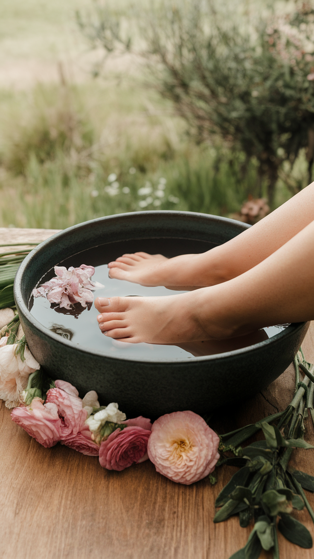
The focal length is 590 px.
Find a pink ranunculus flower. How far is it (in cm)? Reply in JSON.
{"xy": [183, 447], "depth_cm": 75.3}
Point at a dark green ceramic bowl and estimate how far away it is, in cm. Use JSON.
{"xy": [146, 374], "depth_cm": 72.6}
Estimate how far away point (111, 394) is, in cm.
76.8
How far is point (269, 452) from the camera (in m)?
0.739
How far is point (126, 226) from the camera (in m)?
1.123
